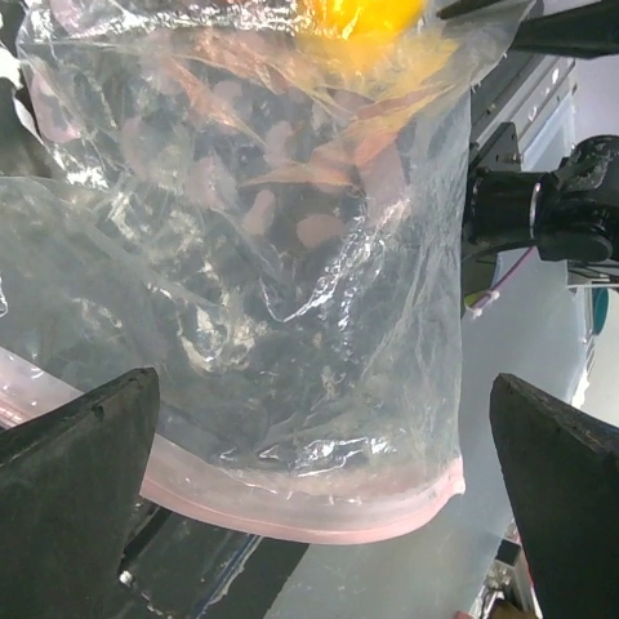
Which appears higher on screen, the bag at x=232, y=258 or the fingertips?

the bag at x=232, y=258

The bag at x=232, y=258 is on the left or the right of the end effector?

left

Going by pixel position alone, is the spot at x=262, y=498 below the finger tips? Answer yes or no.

yes

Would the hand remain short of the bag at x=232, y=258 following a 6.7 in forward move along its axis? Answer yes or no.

no

